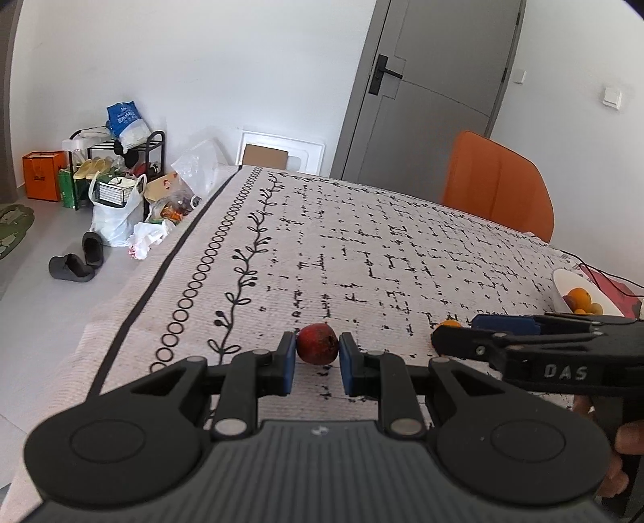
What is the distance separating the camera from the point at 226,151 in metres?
1.546

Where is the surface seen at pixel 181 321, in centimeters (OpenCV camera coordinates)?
(-8.8, 3.4, 17.4)

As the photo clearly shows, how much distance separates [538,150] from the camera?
3.579ft

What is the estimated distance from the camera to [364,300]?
0.228 meters

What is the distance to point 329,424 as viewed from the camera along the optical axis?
0.198ft

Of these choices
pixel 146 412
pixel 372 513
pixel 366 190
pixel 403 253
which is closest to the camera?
pixel 372 513

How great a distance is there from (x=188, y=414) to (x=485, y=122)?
195.0 centimetres

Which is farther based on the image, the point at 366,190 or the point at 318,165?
the point at 318,165

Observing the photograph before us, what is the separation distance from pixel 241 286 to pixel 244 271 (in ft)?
0.062

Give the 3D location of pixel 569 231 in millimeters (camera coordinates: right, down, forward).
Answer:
(1033, -152, 913)

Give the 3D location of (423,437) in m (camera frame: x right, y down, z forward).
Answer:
(0.023, 0.037, 0.056)

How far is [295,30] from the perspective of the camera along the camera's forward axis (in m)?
1.180

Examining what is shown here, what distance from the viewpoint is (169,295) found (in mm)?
188

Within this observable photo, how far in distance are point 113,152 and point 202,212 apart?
5.398 feet

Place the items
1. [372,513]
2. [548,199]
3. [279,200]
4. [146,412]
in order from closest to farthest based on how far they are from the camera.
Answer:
[372,513] < [146,412] < [279,200] < [548,199]

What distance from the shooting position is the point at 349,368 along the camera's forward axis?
105mm

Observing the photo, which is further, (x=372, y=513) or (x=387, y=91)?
(x=387, y=91)

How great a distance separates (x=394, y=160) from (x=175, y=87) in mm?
1324

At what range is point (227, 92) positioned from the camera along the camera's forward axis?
1359 mm

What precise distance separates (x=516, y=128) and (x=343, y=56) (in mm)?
1012

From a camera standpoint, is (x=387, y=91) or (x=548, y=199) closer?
(x=548, y=199)

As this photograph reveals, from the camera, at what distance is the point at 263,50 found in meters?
1.236

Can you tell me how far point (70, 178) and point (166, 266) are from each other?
187.7 cm
